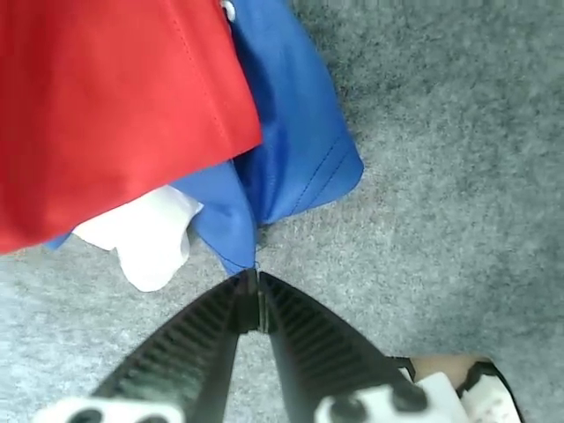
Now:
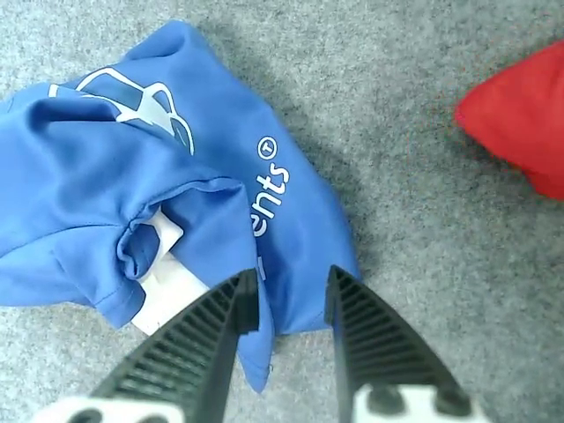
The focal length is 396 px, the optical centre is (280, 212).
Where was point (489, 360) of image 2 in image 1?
[504, 218]
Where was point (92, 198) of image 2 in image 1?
out of view
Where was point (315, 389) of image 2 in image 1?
[310, 279]
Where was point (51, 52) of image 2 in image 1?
out of view
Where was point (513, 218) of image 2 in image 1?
[536, 38]
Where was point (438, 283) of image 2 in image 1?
[444, 136]
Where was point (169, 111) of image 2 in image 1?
out of view
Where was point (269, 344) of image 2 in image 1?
[251, 240]
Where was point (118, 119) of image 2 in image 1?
out of view
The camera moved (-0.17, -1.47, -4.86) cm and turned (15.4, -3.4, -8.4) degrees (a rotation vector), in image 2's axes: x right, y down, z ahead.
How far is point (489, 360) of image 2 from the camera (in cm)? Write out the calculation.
Match in image 1: (504, 218)
Lens distortion: small
With the camera's turn undone = (504, 218) rotated by (-15.4, 3.4, 8.4) degrees = (538, 368)
Disparity in x = 538 − 489 = 49 px
Pixels from centre = 538 − 280 = 258 px
Depth = (focal length × move right − pixels from centre × move ahead) / disparity = (396 × (-0.17) − 258 × (-4.86)) / 49 = (-67.32 − (-1253.88)) / 49 = 1186.56 / 49 = 24.2 cm
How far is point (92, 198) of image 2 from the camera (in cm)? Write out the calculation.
Match in image 1: out of view, so can't triangulate
Depth by eye ≈ 18.2 cm
